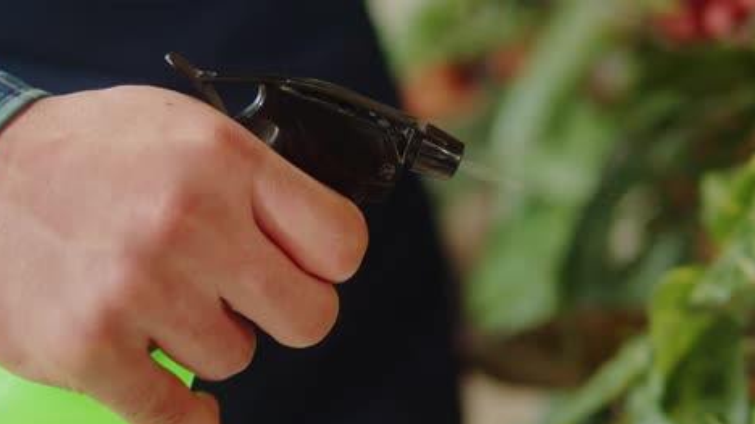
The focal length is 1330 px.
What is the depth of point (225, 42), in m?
0.532
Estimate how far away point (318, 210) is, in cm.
39.2
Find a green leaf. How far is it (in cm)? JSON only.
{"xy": [746, 218], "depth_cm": 51.2}
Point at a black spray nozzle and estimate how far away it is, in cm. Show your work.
Pixel: (333, 131)
Endpoints: (168, 60), (452, 173)
Size in the image = sqrt((452 - 168)^2 + (173 - 60)^2) = 306 px
Real size ≈ 9.5 cm
Depth = focal length * real size / size in the image = 1330 * 9.5 / 306 = 41.3 cm
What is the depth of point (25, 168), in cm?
38.1
